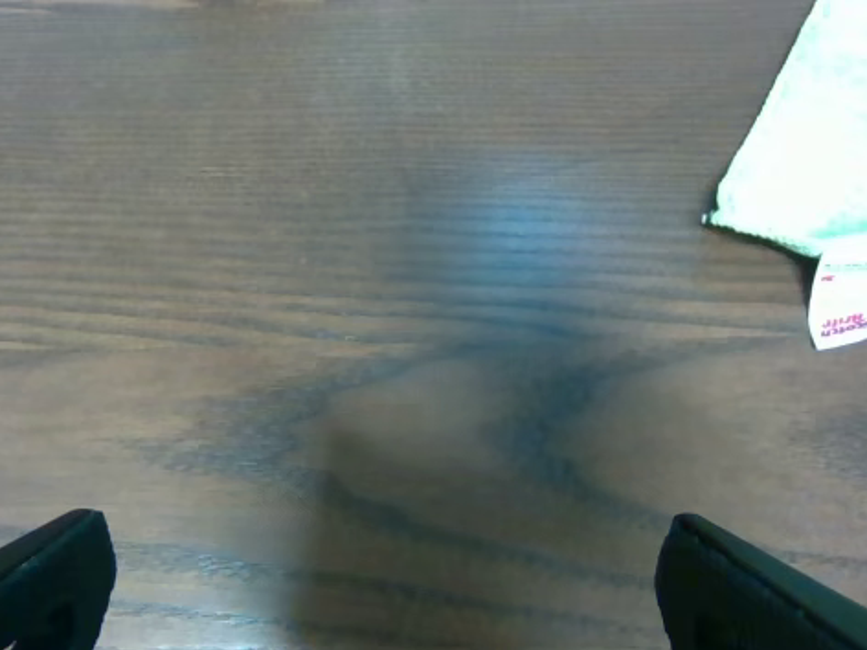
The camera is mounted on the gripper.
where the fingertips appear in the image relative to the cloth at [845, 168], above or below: Below
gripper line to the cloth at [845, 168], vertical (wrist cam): 0.028 m up
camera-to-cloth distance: 0.234 m
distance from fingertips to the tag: 0.205 m
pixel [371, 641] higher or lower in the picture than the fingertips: Lower
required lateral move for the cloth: Right
